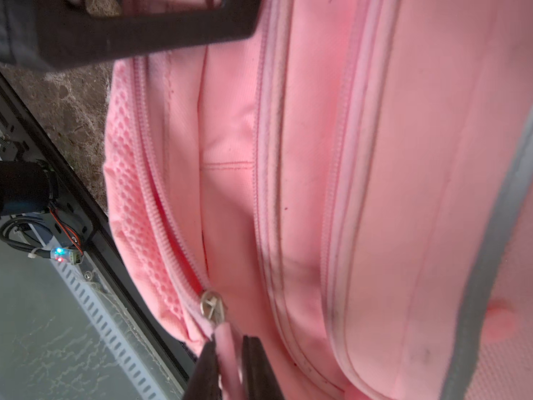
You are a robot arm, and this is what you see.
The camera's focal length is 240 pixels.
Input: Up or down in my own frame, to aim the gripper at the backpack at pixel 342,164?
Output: up
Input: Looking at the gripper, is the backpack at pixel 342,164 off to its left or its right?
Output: right
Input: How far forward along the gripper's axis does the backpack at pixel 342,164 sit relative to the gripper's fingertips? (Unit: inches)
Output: 0.7 inches
